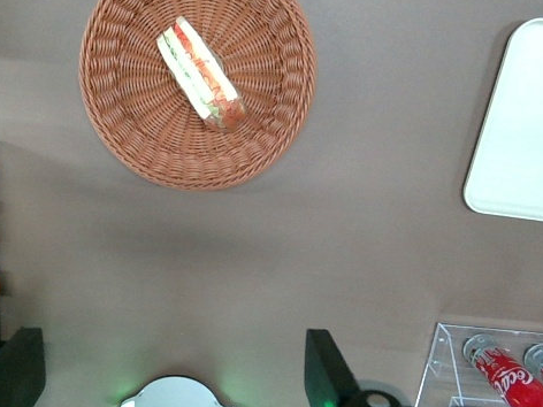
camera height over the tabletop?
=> 622 mm
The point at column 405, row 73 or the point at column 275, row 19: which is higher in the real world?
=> The point at column 275, row 19
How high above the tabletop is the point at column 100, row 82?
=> 33 mm
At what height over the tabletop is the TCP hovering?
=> 480 mm
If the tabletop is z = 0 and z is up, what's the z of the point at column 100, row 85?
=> 34 mm
